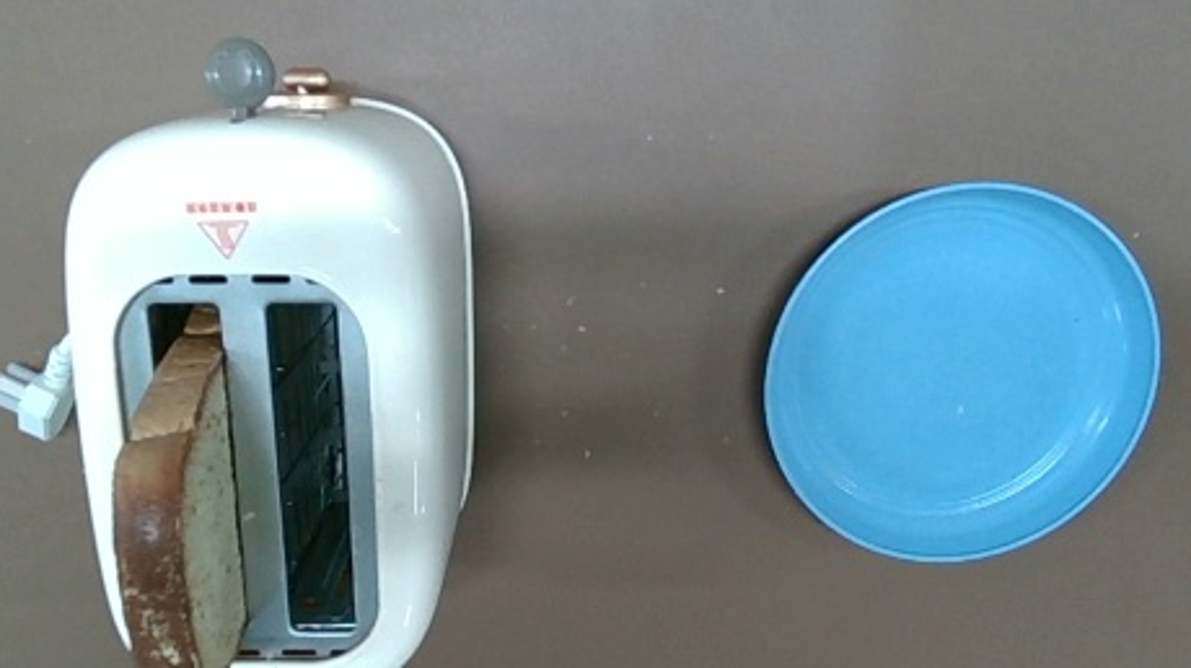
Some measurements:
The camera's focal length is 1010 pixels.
To put the blue plate at (964, 350) where the bread slice is, should it go right or left in the photo?
1. right 2. left
=> 2.
Would the gripper, opening to 10 centimetres, be wide enough for the blue plate at (964, 350)?
1. No 2. Yes
=> 1.
Moving the bread slice so it sits at the blue plate at (964, 350): farther from the camera, or closer to the camera?
1. closer 2. farther
=> 2.
The blue plate at (964, 350) remains still. In the picture, must the bread slice travel down or up to get to it?
1. down 2. up
=> 2.
